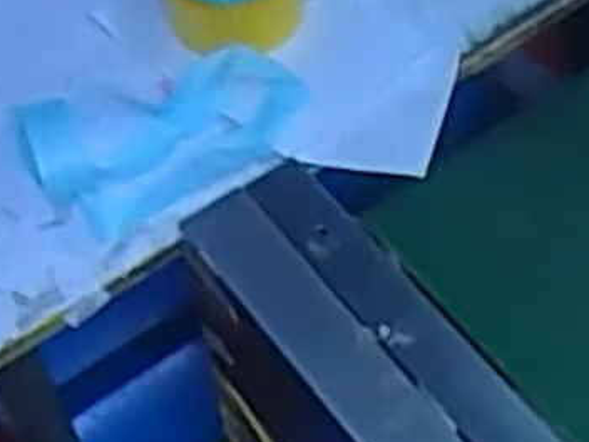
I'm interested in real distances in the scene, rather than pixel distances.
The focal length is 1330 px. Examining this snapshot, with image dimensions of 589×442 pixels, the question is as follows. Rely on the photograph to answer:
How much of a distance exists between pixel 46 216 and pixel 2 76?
0.12m

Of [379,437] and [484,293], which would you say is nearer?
[379,437]

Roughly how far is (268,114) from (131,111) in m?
0.10

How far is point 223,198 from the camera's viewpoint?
861mm

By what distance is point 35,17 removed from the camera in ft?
3.26

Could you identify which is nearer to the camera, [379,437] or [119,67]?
[379,437]

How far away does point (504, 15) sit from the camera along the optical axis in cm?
95.7

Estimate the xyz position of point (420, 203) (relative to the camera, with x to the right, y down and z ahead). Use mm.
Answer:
(84, -12, 882)

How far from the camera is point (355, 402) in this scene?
76.8 cm

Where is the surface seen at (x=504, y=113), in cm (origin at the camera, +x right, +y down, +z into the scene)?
(14.6, -7.5, 91.6)

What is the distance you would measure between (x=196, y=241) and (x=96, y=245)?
2.69 inches

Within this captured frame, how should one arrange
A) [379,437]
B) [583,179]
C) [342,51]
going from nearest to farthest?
[379,437] < [583,179] < [342,51]

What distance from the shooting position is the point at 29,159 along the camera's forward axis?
88.6cm

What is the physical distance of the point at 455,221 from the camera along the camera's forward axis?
0.88 m

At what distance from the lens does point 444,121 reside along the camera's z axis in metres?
0.92

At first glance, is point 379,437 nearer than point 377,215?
Yes

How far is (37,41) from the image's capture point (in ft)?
3.20

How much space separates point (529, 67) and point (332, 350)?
279 millimetres

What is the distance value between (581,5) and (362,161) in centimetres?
22.6

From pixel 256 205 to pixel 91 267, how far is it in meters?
0.11

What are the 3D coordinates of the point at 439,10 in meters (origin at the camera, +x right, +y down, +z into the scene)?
(0.105, -0.152, 0.958)

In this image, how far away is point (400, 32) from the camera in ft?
3.10

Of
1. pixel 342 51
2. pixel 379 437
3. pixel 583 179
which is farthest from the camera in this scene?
pixel 342 51
